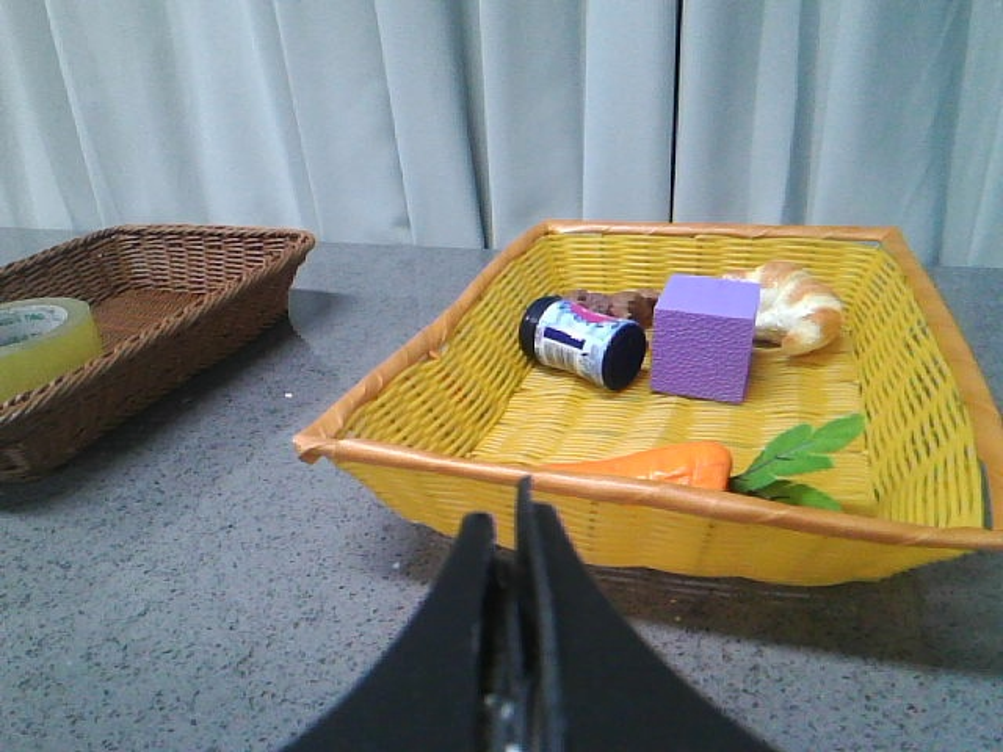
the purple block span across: 0.058 m
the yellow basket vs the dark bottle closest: the yellow basket
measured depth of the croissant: 0.524 m
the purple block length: 0.082 m
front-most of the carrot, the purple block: the carrot
